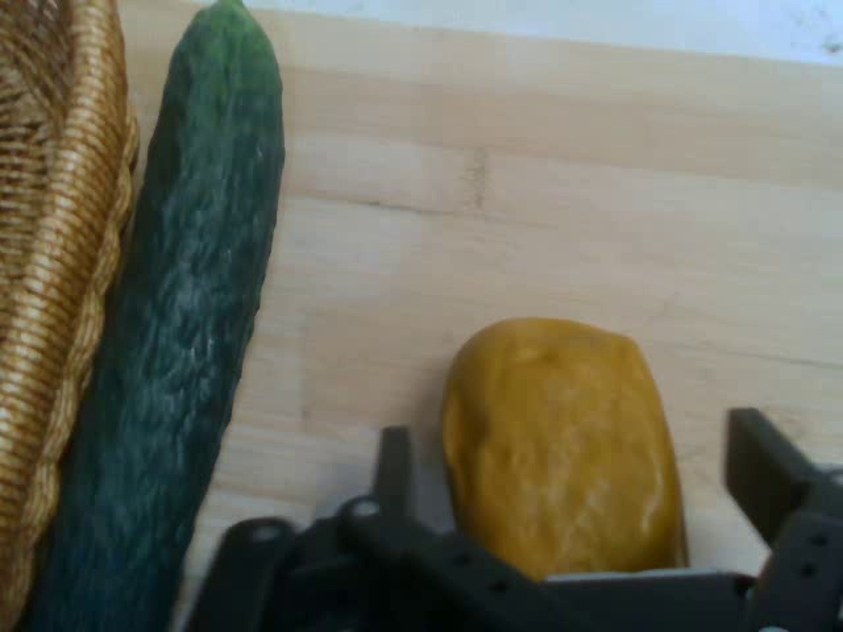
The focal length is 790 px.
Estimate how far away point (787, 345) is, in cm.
23.8
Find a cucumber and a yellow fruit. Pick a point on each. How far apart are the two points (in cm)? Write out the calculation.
Cucumber: at (156, 407), depth ≈ 19.8 cm
Yellow fruit: at (563, 477), depth ≈ 18.4 cm
Offset in the image plane ≈ 9.9 cm
Depth offset = 19.8 − 18.4 = 1.4 cm
Total distance = √(offset in the image plane² + depth offset²) = √(9.9² + 1.4²) = 10.0 cm
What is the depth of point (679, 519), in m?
0.187
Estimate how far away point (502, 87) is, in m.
0.267
